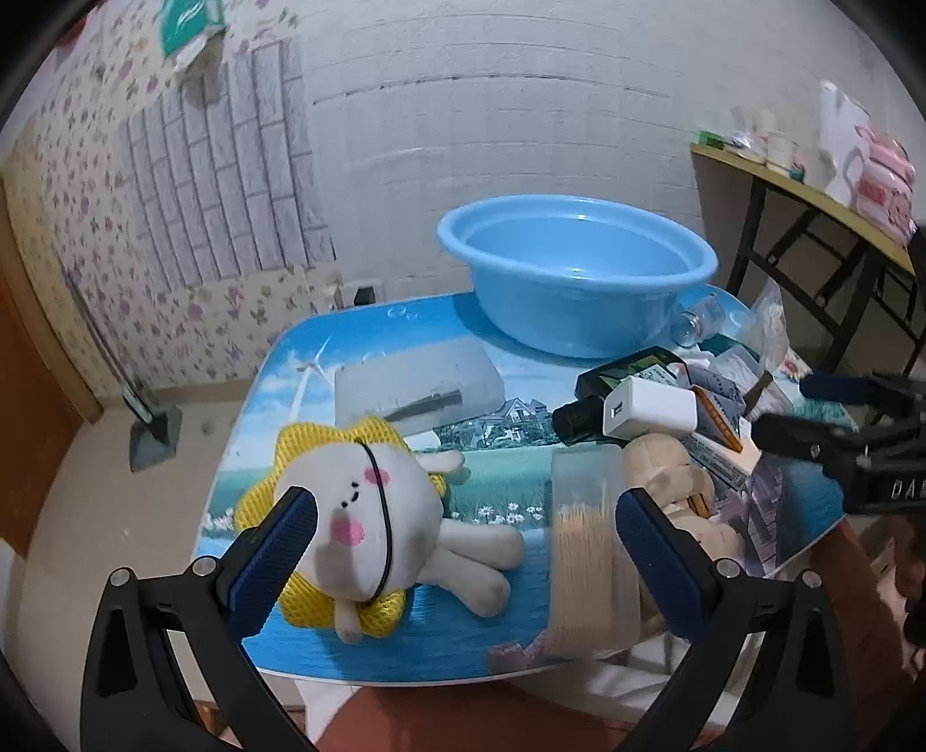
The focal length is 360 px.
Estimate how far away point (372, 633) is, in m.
0.134
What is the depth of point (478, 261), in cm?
22.5
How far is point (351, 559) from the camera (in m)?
0.130
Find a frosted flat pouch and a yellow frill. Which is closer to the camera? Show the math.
Frosted flat pouch: pixel (416, 387), depth ≈ 23.1 cm
Yellow frill: pixel (388, 611), depth ≈ 13.8 cm
Comparison: 13.8 < 23.1
Closer to the camera: yellow frill
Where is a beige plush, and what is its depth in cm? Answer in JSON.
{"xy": [670, 470], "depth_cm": 14.6}
